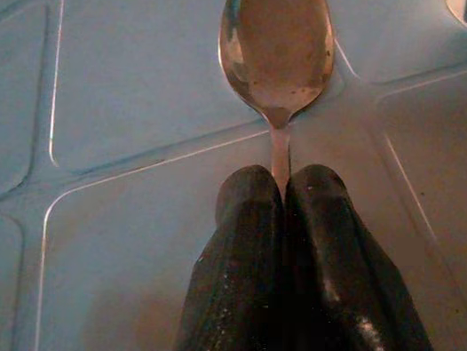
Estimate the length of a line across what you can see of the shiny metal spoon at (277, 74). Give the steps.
Actual span ≈ 3.7 cm
Endpoints: (224, 74), (331, 74)
Span in the image = 331 - 224 = 107 px
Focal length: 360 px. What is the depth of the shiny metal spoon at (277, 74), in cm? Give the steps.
Depth = focal length · actual span / span in the image = 360 · 3.7 / 107 = 12.4 cm
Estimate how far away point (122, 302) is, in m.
0.096
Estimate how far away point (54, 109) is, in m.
0.119
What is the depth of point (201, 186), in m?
0.105
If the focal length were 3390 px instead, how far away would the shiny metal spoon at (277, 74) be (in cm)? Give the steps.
Depth = focal length · actual span / span in the image = 3390 · 3.7 / 107 = 117.2 cm
